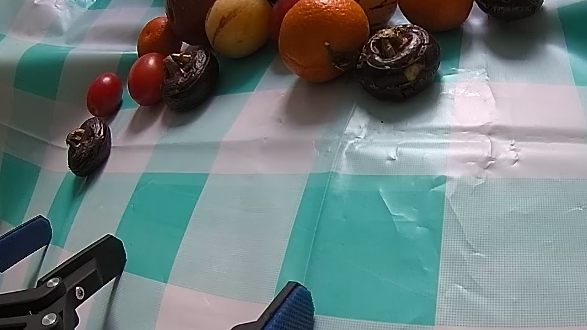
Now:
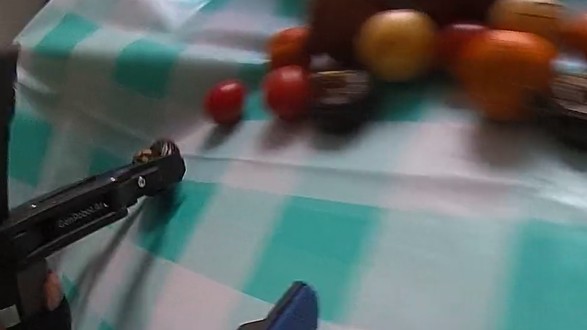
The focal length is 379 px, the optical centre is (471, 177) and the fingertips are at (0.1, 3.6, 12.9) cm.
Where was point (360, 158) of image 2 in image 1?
[197, 131]
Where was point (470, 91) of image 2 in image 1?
[288, 56]
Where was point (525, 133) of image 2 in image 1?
[340, 91]
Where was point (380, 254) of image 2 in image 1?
[196, 217]
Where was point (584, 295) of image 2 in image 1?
[366, 245]
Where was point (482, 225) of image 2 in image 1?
[278, 181]
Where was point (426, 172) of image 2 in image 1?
[246, 138]
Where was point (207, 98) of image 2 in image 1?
[88, 93]
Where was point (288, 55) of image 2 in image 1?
[151, 43]
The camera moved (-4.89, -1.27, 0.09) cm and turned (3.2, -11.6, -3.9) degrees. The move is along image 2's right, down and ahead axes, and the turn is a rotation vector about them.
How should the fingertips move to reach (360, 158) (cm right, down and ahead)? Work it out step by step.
Match in image 1: (197, 131)
Lens distortion: too large to triangulate
Depth by eye ≈ 17.8 cm
Right of the camera ≈ -5.4 cm
Down from the camera ≈ -1.0 cm
Offset = (right, down, depth) - fingertips = (-5.4, -1.0, 17.8) - (0.1, 3.6, 12.9) = (-5.5, -4.6, 4.9) cm
Between the fingers? no
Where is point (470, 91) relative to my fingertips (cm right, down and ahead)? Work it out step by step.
Match in image 1: (288, 56)
Lens distortion: too large to triangulate
Depth by eye ≈ 16.5 cm
Right of the camera = (x - centre x) · depth / focal length = (470 - 471) · 16.5 / 379 = 0.0 cm
Down from the camera = (y - centre y) · depth / focal length = (91 - 177) · 16.5 / 379 = -3.7 cm
Offset = (right, down, depth) - fingertips = (0.0, -3.7, 16.5) - (0.1, 3.6, 12.9) = (-0.1, -7.3, 3.6) cm
Between the fingers? no
